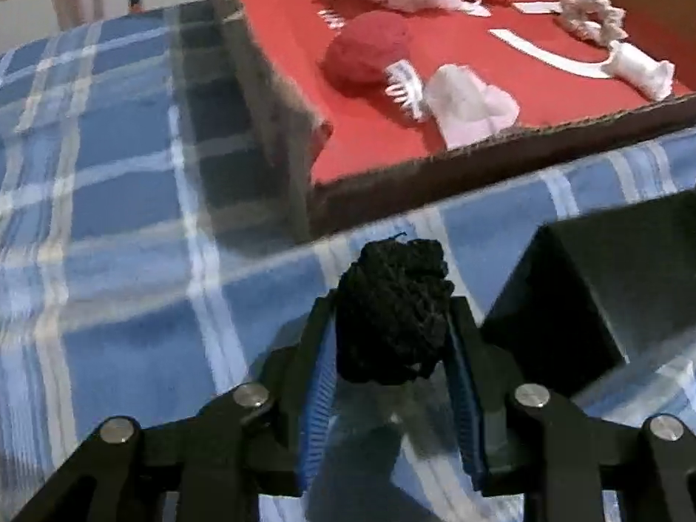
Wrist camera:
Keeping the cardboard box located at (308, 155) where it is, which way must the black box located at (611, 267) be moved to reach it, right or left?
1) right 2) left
2

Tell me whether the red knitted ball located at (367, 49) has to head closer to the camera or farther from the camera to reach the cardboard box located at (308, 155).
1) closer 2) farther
1

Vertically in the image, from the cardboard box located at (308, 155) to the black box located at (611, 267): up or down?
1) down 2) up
1

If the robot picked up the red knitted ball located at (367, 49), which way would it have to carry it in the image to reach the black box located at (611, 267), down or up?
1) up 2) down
2

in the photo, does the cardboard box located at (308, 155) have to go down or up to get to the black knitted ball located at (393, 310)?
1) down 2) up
1

